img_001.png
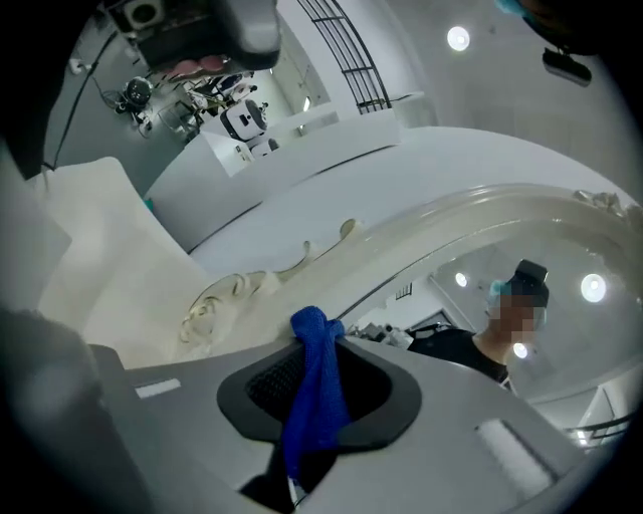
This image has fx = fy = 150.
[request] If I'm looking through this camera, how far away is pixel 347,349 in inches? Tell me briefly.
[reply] 3.3 inches from the camera.
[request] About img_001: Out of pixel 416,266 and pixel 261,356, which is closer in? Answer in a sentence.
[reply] Pixel 261,356 is the nearer one.
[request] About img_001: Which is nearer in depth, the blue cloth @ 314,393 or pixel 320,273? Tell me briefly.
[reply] Going with the blue cloth @ 314,393.
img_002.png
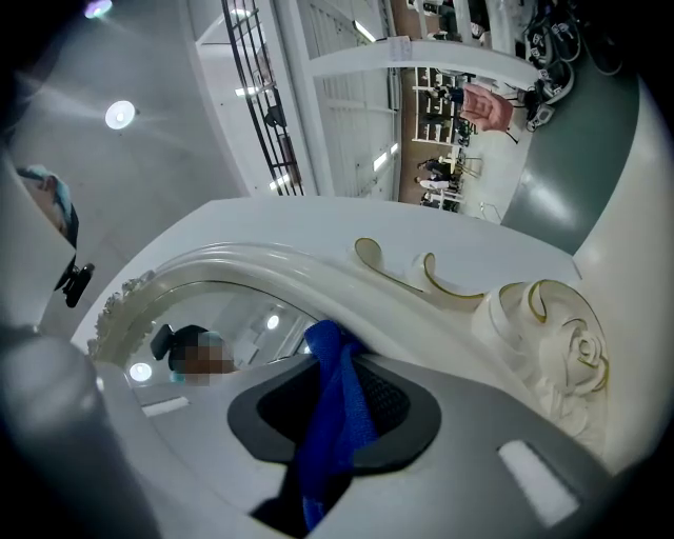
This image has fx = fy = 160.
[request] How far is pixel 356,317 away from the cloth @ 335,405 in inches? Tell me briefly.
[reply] approx 2.3 inches
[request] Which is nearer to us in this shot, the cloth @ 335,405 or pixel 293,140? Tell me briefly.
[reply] The cloth @ 335,405, I think.
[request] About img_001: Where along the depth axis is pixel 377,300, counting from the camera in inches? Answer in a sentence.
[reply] I'd say 5.6 inches.
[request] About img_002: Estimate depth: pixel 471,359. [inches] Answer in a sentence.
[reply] Pixel 471,359 sits about 3.0 inches away.
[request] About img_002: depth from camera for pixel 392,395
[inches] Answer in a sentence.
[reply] I'd estimate 2.5 inches.
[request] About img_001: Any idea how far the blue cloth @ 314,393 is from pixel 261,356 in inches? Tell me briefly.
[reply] roughly 1.6 inches
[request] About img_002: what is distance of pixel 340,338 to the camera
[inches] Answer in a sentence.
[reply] That's 4.2 inches.
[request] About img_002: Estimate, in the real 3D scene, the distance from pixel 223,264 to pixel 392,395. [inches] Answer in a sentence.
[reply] It's about 8.3 inches.
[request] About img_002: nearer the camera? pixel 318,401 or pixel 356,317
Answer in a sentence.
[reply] The nearer one is pixel 318,401.
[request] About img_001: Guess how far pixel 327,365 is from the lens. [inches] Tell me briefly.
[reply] Maybe 3.3 inches.
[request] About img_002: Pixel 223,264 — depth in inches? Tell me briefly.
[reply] Roughly 6.8 inches.
